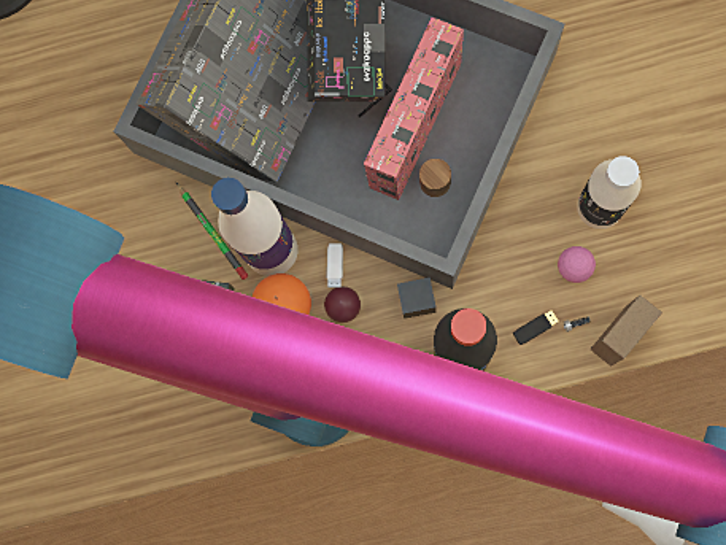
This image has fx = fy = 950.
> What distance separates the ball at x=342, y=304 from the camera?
about 40.1 inches
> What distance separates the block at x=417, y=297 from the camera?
about 40.0 inches
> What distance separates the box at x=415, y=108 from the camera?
about 39.4 inches
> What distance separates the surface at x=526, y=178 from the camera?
about 42.2 inches
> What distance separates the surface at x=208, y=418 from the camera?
about 41.1 inches
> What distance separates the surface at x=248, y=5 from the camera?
about 38.9 inches
